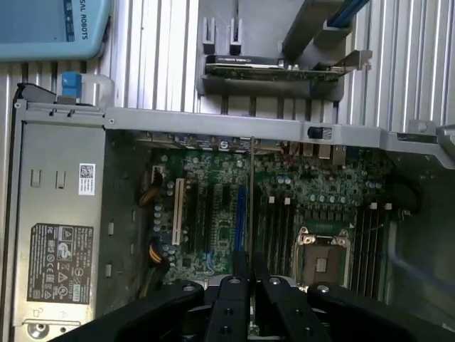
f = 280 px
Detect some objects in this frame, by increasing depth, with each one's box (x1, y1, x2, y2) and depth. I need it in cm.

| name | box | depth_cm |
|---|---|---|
| blue plastic connector | [62, 72, 82, 98] | 22.7 |
| light blue tablet device | [0, 0, 111, 62] | 35.4 |
| blue plastic connector | [234, 185, 247, 251] | 37.0 |
| open metal computer case | [2, 1, 455, 341] | 37.7 |
| green expansion card | [150, 145, 392, 286] | 37.9 |

